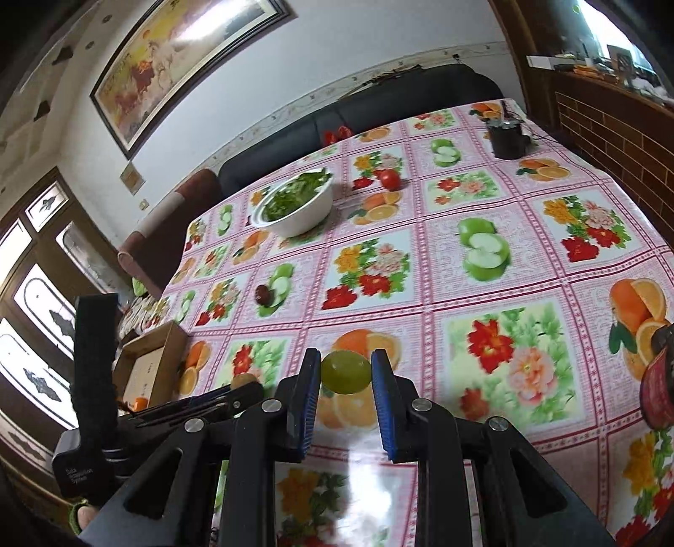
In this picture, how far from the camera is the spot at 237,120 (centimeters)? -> around 142.9 centimeters
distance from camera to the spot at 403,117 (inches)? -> around 44.4 inches
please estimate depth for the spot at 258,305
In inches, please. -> around 12.8 inches
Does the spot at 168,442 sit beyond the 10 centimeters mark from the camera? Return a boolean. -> false
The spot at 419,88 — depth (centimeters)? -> around 102.0 centimeters
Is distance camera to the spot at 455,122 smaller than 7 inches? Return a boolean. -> false
